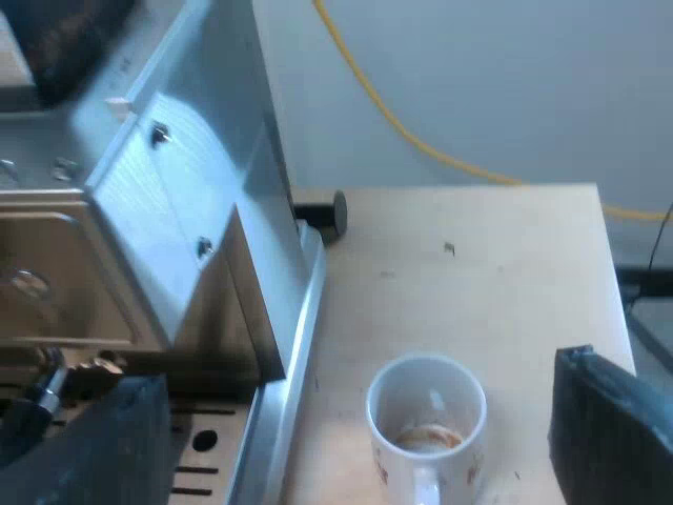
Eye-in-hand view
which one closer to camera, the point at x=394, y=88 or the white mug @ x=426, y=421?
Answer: white mug @ x=426, y=421
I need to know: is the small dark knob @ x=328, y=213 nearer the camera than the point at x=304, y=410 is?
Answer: no
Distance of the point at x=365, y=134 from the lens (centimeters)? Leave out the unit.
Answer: 123.4
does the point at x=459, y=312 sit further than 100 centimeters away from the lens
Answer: no
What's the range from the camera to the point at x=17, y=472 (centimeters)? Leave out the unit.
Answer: 7.3
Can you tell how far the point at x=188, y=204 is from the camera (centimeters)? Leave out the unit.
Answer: 33.5
